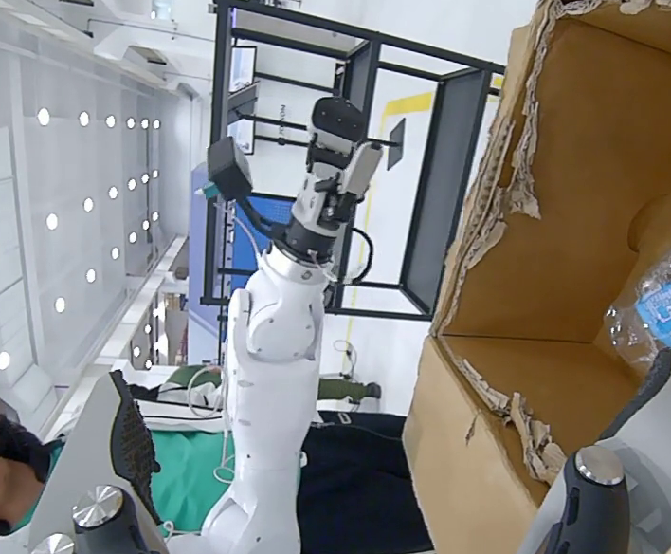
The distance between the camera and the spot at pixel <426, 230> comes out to 1.58 meters.
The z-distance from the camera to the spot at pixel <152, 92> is 5.97 meters.
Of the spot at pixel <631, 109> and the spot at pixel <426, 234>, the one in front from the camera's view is the spot at pixel <631, 109>.
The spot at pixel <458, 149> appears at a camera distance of 1.41 meters.
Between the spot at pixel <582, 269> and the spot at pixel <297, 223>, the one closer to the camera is the spot at pixel <582, 269>.
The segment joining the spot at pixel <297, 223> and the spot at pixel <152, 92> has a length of 6.28 meters.
